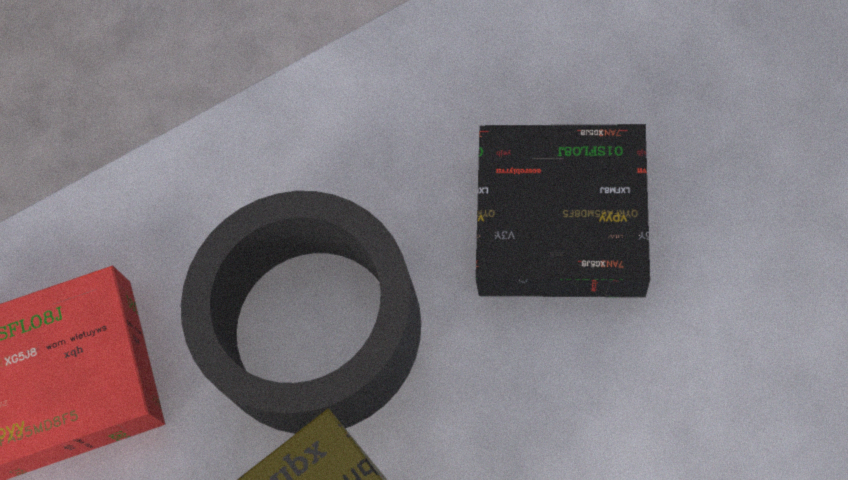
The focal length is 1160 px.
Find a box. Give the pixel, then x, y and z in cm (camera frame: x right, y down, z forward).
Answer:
(562, 211), at (6.4, -1.3, 53.3)

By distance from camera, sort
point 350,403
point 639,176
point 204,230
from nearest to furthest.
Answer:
point 350,403
point 639,176
point 204,230

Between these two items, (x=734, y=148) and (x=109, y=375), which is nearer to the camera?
(x=109, y=375)

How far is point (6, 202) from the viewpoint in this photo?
1.650 m

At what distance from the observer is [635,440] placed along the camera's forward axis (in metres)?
0.521

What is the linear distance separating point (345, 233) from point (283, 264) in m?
0.057

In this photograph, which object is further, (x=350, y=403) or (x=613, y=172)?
(x=613, y=172)

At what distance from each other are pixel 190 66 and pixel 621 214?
1.269 meters

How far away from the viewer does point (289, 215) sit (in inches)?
20.61

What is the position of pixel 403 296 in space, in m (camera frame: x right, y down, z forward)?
(-0.009, 0.025, 0.505)

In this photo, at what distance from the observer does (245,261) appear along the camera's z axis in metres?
0.540

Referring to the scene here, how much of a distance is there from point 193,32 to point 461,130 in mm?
1217

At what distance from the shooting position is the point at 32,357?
0.535 metres

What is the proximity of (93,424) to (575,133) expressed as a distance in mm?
258

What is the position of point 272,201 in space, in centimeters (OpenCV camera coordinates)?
(-6.9, -1.7, 52.7)

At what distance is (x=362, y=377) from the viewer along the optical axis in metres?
0.494

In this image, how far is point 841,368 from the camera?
523mm

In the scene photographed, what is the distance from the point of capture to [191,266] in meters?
0.520
